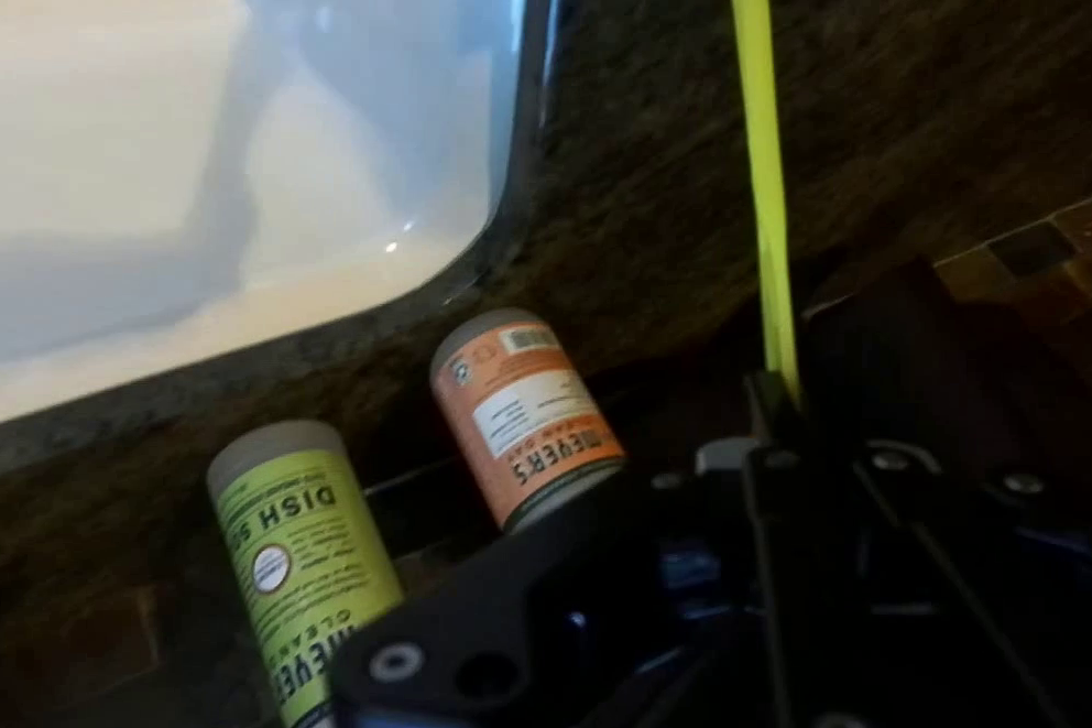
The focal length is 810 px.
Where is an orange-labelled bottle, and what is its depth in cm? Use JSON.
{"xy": [528, 419], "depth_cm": 37.1}
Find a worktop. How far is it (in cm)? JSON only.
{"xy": [645, 144], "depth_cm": 37.1}
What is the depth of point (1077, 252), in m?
0.749
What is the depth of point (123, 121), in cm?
38.9
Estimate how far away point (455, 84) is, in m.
0.339
